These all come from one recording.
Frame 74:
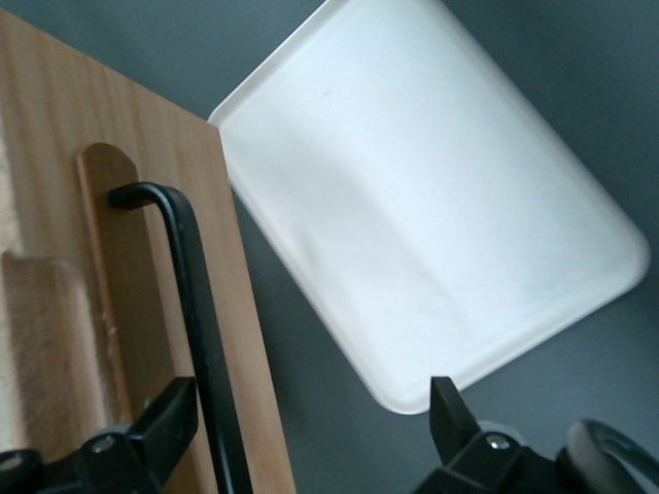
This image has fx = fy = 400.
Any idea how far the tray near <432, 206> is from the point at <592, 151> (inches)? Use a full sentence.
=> In the real scene, the tray near <432, 206> and the point at <592, 151> are separated by 5.6 inches, point to point.
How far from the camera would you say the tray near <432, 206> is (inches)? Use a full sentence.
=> The distance between the camera and the tray near <432, 206> comes out to 15.0 inches.
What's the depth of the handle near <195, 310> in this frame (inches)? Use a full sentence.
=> From the lens, the handle near <195, 310> is about 5.9 inches away.
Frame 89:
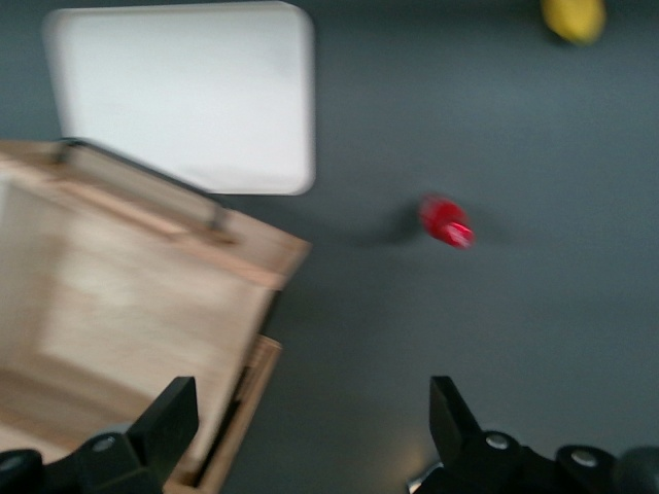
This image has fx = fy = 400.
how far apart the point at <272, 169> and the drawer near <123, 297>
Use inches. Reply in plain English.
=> Straight-line distance, the point at <272, 169> to the drawer near <123, 297>: 11.5 inches.
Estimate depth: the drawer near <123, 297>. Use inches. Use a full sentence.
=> The camera sees the drawer near <123, 297> at a depth of 17.0 inches.
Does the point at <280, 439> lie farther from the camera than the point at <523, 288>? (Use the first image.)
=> No
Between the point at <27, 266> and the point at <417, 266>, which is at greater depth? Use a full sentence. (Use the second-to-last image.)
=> Between the point at <27, 266> and the point at <417, 266>, the greater distance from the camera belongs to the point at <417, 266>.
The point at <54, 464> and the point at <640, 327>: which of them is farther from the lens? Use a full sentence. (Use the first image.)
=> Between the point at <54, 464> and the point at <640, 327>, the object deeper in the scene is the point at <640, 327>.
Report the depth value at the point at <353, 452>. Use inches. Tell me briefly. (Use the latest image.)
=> The point at <353, 452> is at a depth of 29.7 inches.
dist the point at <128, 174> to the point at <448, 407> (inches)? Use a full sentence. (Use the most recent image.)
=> A straight line from the point at <128, 174> to the point at <448, 407> would be 15.5 inches long.
